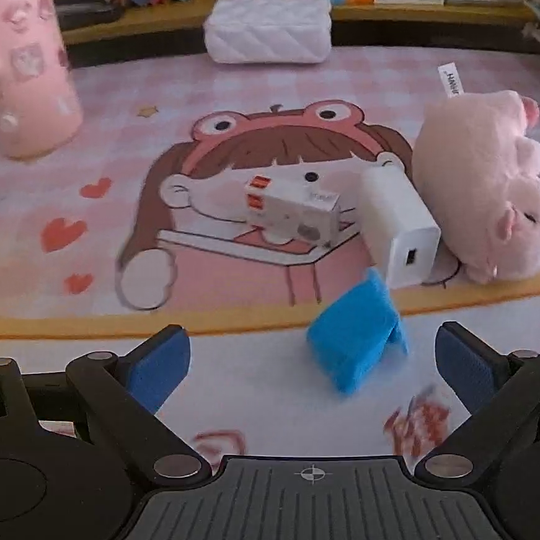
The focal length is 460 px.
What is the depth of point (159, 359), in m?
0.11
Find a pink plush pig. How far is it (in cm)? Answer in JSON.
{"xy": [487, 182], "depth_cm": 21.7}
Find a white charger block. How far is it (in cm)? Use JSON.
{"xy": [400, 225], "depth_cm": 21.2}
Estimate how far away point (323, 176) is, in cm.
31.4
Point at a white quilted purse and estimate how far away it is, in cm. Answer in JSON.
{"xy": [270, 30], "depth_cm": 40.9}
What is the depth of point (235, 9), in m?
0.42
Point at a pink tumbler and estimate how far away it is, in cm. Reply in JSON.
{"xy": [25, 64], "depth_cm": 29.4}
